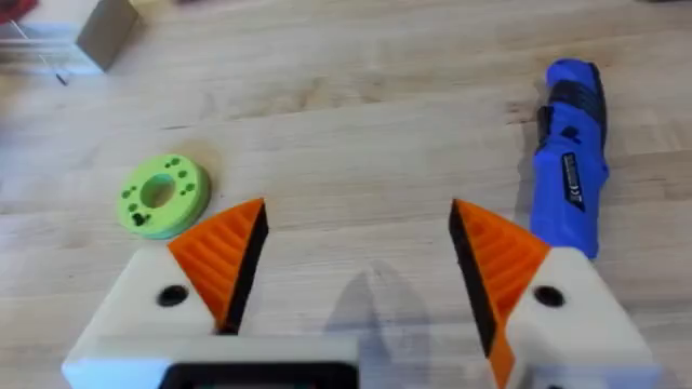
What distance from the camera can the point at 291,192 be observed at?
1.264ft

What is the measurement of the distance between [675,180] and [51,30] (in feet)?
2.248

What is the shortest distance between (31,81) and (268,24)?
33.0 cm

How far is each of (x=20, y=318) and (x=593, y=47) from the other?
624 mm

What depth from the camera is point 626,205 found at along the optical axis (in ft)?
1.074

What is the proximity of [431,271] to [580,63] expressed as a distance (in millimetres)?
227

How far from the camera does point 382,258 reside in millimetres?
343

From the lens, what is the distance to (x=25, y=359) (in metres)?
0.360

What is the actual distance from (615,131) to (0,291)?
0.610 metres

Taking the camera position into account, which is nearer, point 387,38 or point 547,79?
point 547,79

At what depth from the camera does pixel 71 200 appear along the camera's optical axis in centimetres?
42.7

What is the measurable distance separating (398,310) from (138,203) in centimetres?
26.7

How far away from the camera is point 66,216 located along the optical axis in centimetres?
41.9

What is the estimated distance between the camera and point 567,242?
0.933ft

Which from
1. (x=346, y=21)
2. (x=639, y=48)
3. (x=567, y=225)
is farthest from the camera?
(x=346, y=21)

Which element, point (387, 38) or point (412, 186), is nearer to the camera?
point (412, 186)

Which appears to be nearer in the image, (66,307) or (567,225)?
(567,225)

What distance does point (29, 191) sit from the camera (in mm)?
442

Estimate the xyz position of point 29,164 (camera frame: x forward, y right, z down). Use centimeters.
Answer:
(46.0, -37.4, -2.8)

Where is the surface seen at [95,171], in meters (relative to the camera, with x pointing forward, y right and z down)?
(0.439, -0.283, -0.020)

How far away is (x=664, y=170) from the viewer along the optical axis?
0.335 metres

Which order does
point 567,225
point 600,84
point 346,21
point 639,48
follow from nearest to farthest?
point 567,225
point 600,84
point 639,48
point 346,21

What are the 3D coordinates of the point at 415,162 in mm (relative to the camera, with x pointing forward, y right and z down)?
(377, 62, -25)
